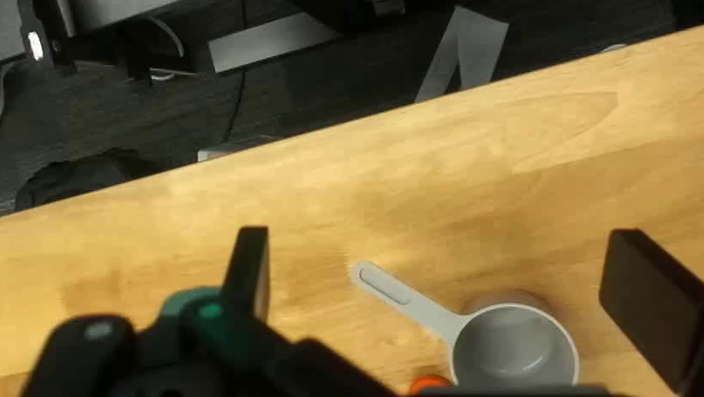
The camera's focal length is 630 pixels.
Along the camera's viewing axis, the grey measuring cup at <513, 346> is 50 cm out.
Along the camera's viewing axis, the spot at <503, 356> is 50 cm out.
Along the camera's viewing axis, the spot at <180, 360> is 11 cm out.
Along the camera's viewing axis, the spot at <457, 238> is 50 cm out.
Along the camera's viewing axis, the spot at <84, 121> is 139 cm out.
